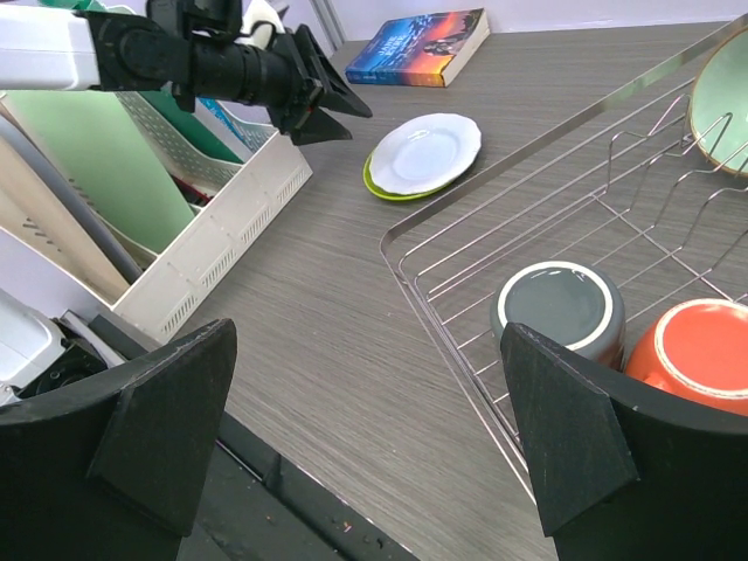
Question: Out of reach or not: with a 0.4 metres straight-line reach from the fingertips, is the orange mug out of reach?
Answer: no

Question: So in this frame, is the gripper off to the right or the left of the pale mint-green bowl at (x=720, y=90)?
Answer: left

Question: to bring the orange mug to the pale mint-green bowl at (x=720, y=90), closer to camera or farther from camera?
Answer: farther

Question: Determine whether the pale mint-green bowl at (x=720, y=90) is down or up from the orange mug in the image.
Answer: up

